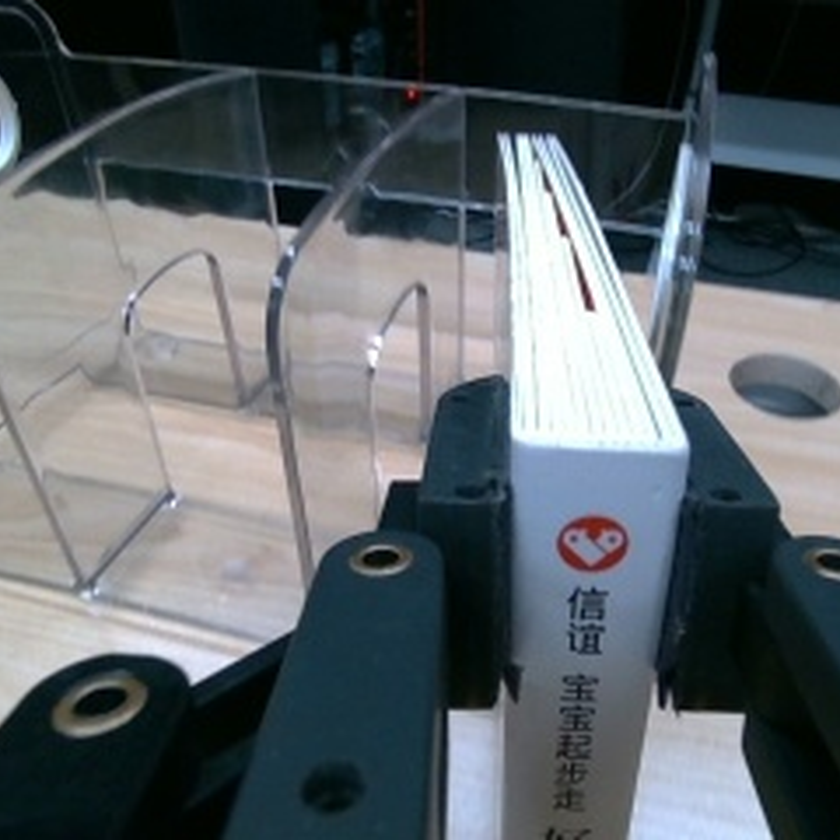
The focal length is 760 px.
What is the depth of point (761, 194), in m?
2.010
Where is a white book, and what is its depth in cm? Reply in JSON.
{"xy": [579, 456], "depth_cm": 7.4}
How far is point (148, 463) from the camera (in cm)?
25.3
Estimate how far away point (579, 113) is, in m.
0.238
